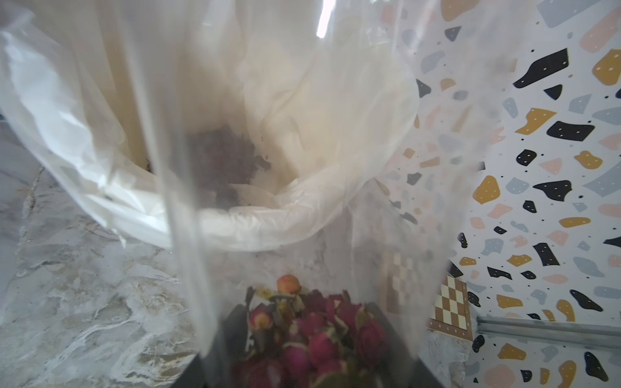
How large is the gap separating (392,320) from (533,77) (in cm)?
45.9

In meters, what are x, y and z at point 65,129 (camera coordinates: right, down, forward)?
(-0.107, -0.026, 0.097)

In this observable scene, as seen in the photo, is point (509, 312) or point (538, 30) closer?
point (538, 30)

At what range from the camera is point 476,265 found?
53.7cm

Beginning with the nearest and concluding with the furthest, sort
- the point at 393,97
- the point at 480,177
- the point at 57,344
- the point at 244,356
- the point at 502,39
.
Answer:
the point at 244,356 < the point at 393,97 < the point at 57,344 < the point at 502,39 < the point at 480,177

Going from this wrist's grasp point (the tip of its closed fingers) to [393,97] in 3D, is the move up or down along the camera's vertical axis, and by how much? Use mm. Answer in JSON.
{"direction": "up", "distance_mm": 145}

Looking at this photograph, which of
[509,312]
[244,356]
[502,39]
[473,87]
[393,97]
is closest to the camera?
[244,356]

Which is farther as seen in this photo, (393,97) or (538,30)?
(538,30)

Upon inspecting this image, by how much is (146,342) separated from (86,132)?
0.301m

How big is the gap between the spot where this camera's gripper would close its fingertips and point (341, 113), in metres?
0.245

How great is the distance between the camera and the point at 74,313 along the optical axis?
267mm

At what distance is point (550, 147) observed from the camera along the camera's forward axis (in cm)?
35.5

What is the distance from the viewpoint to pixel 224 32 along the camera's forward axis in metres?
0.257

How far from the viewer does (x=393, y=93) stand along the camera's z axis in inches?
9.04

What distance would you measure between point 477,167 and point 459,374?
1.406 feet

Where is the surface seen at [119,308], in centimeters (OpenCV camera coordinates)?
(-24.4, 14.2, 28.5)

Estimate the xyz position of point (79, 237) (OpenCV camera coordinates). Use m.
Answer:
(-0.304, 0.056, 0.292)

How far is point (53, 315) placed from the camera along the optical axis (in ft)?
0.850

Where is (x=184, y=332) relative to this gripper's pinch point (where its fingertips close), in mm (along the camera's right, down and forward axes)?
(-170, 132, 210)

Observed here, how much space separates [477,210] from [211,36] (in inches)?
22.55

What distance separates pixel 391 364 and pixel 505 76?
46.7 cm

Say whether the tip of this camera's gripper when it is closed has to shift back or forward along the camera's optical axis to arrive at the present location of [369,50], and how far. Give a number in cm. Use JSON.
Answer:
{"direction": "forward", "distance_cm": 13.7}

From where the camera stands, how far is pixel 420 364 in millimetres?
63

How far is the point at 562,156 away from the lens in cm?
35.0

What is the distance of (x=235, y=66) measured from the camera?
289 millimetres

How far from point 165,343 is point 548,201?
2.139 ft

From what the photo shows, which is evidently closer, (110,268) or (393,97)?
(393,97)
